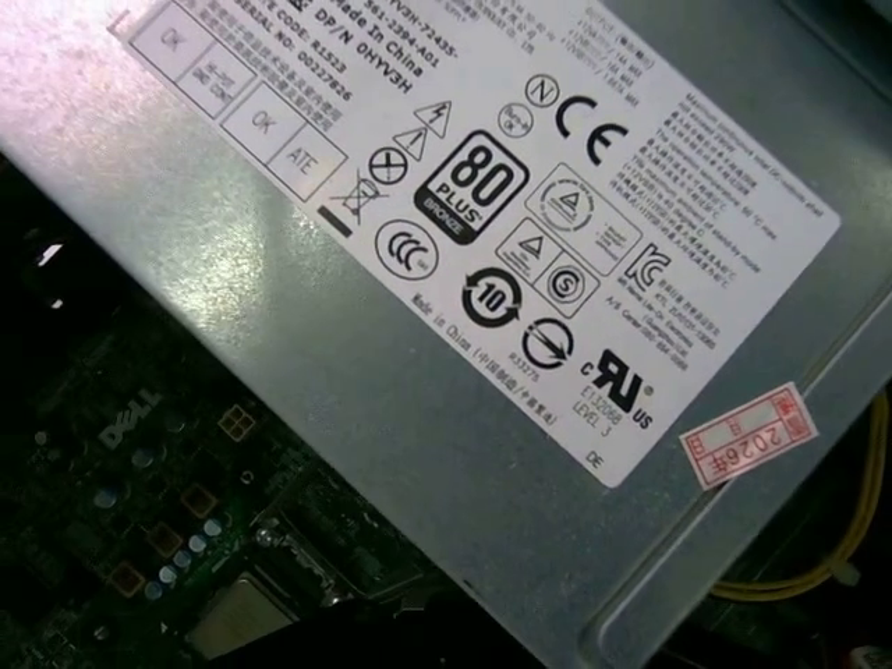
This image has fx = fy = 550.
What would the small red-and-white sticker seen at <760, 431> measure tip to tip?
0.6 inches.
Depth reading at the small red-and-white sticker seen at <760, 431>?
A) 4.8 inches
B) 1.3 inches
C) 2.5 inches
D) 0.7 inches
C)
